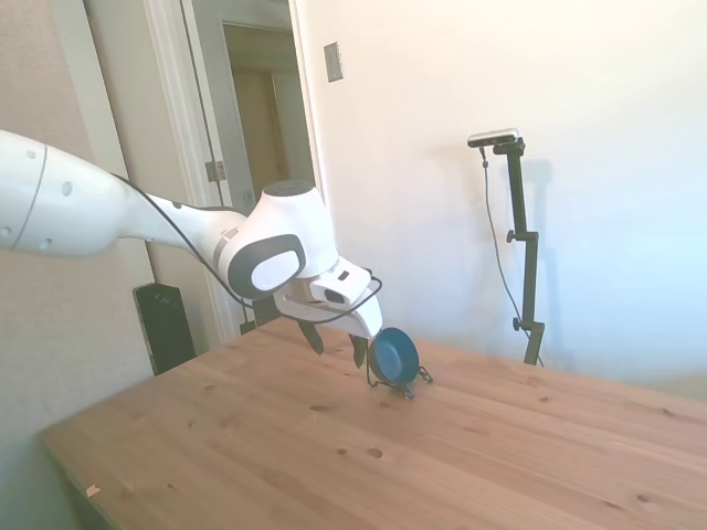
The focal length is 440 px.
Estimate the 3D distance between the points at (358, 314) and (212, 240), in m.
0.234
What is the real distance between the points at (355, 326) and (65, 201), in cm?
41.7
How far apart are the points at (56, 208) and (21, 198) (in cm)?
2.7
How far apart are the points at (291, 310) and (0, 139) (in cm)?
46.4
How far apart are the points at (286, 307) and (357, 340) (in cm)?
13.9
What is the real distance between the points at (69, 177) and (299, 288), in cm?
33.0
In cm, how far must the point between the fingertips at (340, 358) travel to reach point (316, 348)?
4.8
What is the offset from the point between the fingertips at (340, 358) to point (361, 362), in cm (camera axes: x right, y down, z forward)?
3.8, 0.1, -3.1
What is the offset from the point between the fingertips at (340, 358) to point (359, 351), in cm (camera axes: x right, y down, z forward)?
3.4, -2.3, -5.7
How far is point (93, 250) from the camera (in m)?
0.454
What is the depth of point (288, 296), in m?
0.740
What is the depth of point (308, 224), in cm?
60.0
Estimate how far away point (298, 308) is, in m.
0.740
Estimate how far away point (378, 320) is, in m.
0.683
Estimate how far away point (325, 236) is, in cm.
62.7
